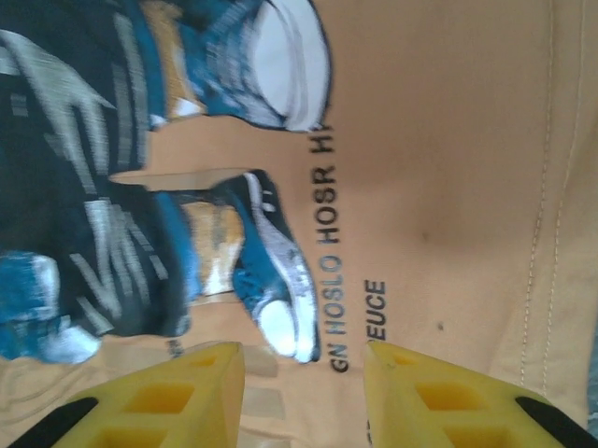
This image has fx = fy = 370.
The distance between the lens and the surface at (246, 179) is 13.6cm.
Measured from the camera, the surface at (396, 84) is 11.2cm away.
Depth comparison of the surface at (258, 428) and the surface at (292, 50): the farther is the surface at (258, 428).
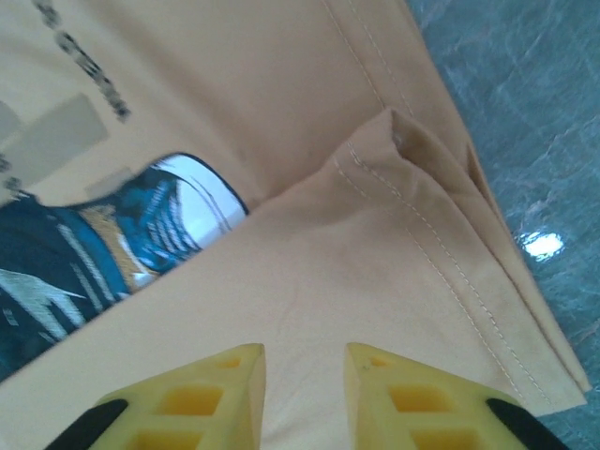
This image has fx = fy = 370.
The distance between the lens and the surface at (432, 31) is 10.6cm.
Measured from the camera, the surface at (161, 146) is 13.1cm away.
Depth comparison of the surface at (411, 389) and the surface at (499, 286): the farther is the surface at (499, 286).
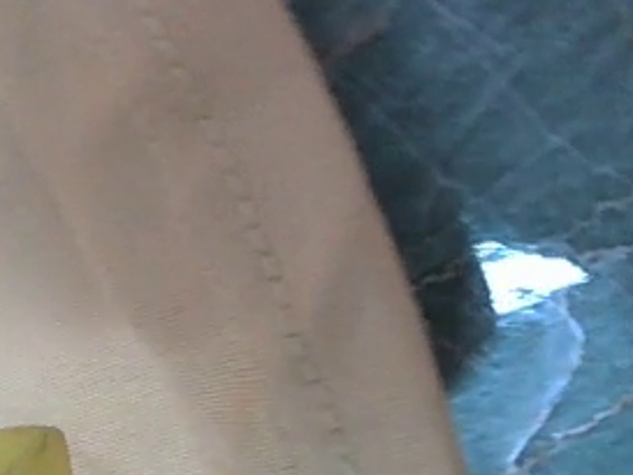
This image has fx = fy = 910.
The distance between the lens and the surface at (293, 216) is 9.7cm.
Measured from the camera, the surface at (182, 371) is 11.1cm away.
